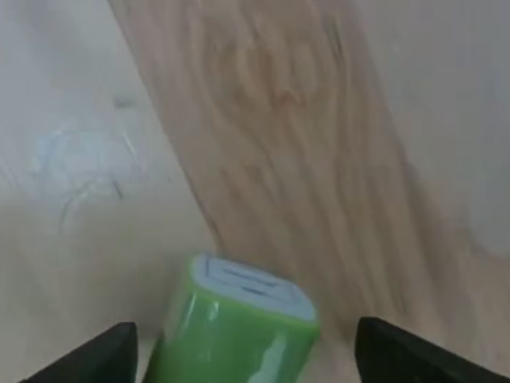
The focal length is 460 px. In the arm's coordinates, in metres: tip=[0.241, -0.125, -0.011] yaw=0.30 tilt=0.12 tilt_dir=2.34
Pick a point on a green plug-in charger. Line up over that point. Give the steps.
Green plug-in charger: at (240, 326)
Going straight down, the gripper lands at: (252, 338)
Error right in the picture ≈ -0.003 m
Error up in the picture ≈ 0.013 m
Picture right, in the arm's axes = (cos(yaw), sin(yaw)) = (cos(0.30), sin(0.30)) = (0.955, 0.296)
Picture up, in the arm's axes = (-sin(yaw), cos(yaw)) = (-0.296, 0.955)
Move = error right × picture right + error up × picture up = -0.003 × (0.955, 0.296) + 0.013 × (-0.296, 0.955) = (-0.007, 0.012) m
Target = tip + move = (0.241, -0.125) + (-0.007, 0.012) = (0.234, -0.113) m
Distance to move = √((-0.007)² + 0.012²) = 0.014 m
Lined up before the move (within 0.02 m)? 0.014 < 0.02, so yes
